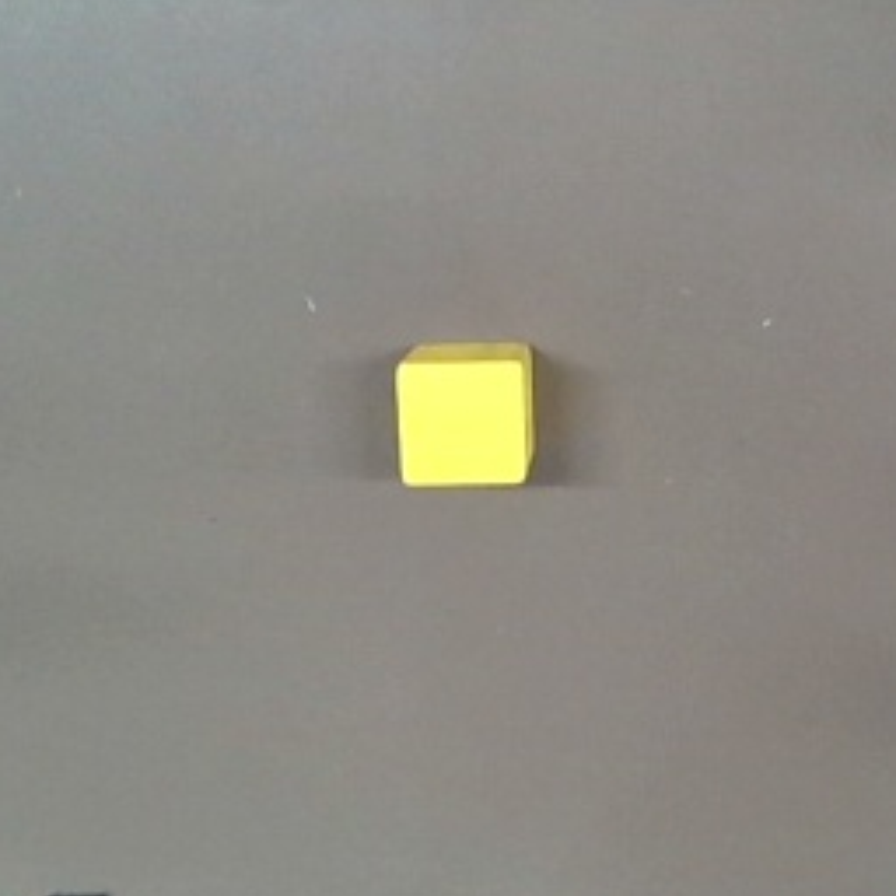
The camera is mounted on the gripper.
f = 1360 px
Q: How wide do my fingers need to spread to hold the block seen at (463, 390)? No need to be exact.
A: 51 mm
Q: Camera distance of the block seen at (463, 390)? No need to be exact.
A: 527 mm
